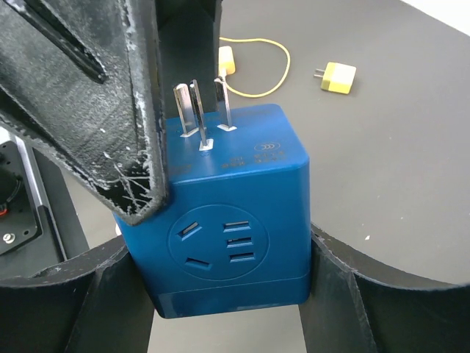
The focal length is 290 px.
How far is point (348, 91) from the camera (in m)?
0.451
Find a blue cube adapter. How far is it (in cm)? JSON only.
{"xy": [235, 191], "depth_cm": 7.9}
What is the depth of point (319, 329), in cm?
9.6
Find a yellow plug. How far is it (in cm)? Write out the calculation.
Location: (338, 76)
Endpoints: (331, 91), (337, 62)
Size in the image = sqrt((337 - 331)**2 + (91 - 62)**2) = 30 px
True size ~ 4.6 cm
Depth = focal length * true size / size in the image = 290 * 4.6 / 30 = 44.5 cm
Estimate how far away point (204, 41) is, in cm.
13.2
